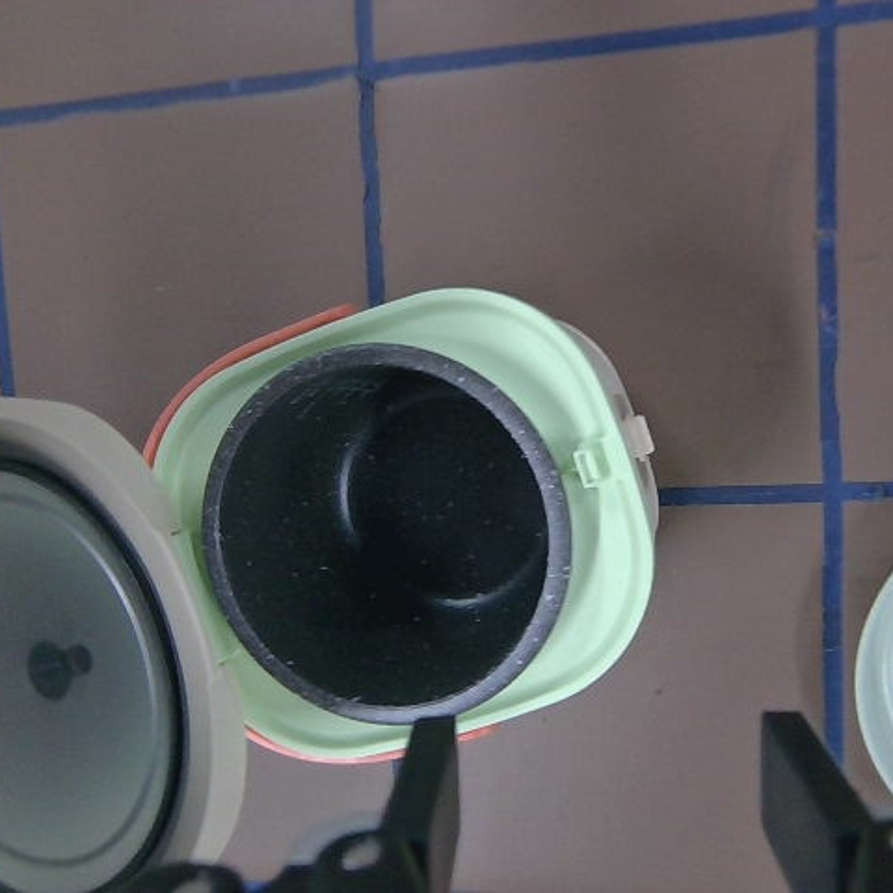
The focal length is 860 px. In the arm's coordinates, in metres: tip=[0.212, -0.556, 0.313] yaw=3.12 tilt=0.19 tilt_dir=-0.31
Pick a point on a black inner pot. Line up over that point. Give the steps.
Black inner pot: pixel (387, 547)
Where the gripper would land: (675, 528)
Offset right in the picture ≈ -0.140 m
Offset up in the picture ≈ -0.001 m
Picture right, in the arm's axes = (cos(yaw), sin(yaw)) = (cos(3.12), sin(3.12)) = (-1.000, 0.022)
Picture up, in the arm's axes = (-sin(yaw), cos(yaw)) = (-0.022, -1.000)
Move = offset right · picture right + offset up · picture up = -0.140 · (-1.000, 0.022) + (-0.001) · (-0.022, -1.000) = (0.140, -0.002) m
Goal = tip + move = (0.212, -0.556) + (0.140, -0.002) = (0.352, -0.558) m
Length of the move = √(0.140² + (-0.002)²) = 0.140 m
Already lined up (within 0.02 m)? 0.140 ≥ 0.02, so no
